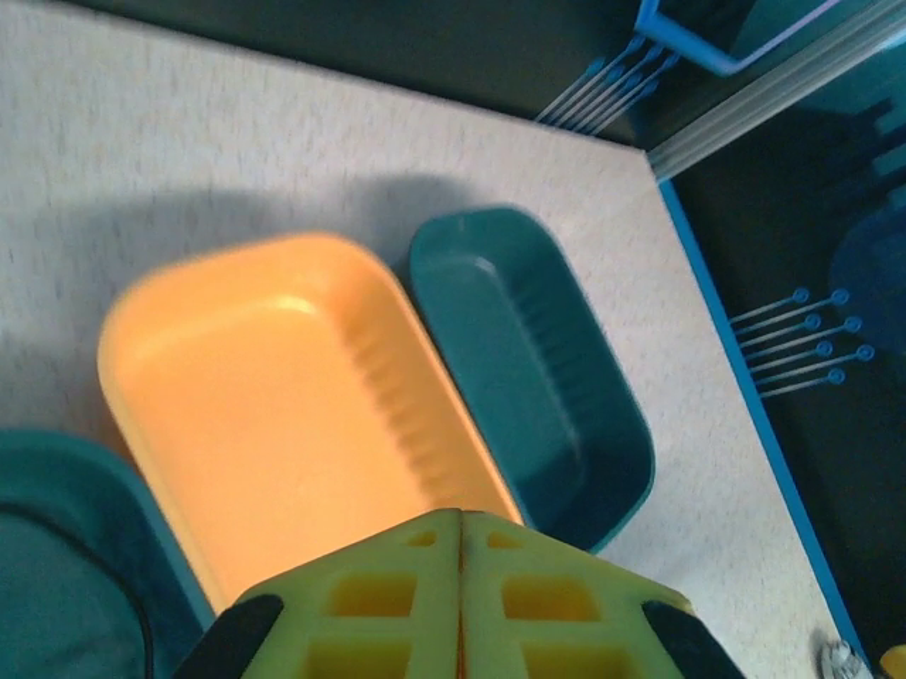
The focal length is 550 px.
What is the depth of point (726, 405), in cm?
67.2
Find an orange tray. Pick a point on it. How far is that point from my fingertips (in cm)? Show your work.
Where the fingertips would meet: pixel (460, 541), depth ≈ 9.3 cm
Orange tray: pixel (268, 410), depth ≈ 31.7 cm
Ahead = object depth − fingertip depth = 31.7 − 9.3 = 22.4 cm
Right of the fingertips ≈ -10.8 cm
Down from the fingertips ≈ 0.7 cm
Total distance = √(ahead² + right² + down²) = √(22.4² + (-10.8)² + 0.7²) = 24.9 cm
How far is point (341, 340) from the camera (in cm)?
35.6
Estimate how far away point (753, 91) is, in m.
0.695
